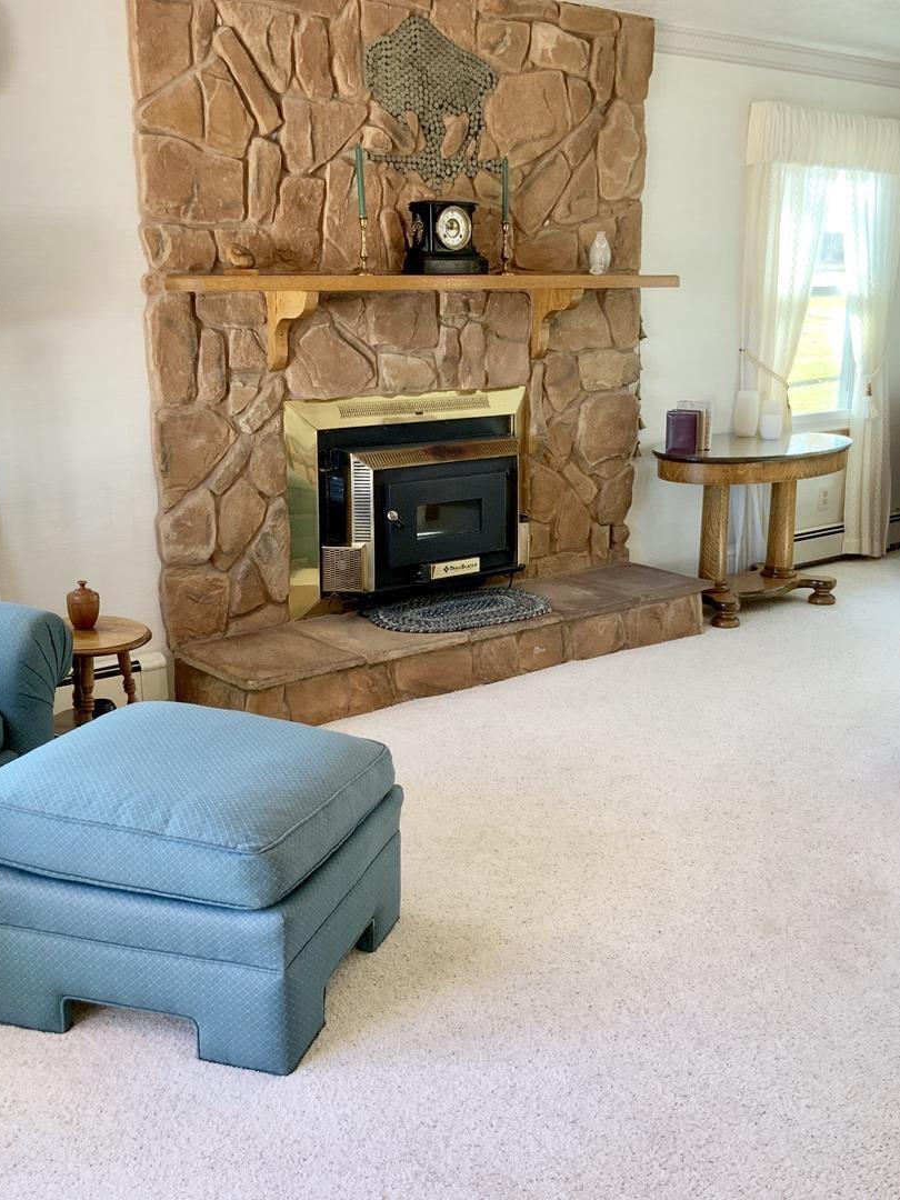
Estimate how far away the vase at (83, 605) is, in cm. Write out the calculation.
Edge pixels: (82, 579), (82, 631)
Physical size ~ 14.6 cm
Size in pixels = 631 - 579 = 52 px
Focal length ~ 1340 px
Depth = focal length * physical size / size in pixels = 1340 * 14.6 / 52 = 376.2 cm
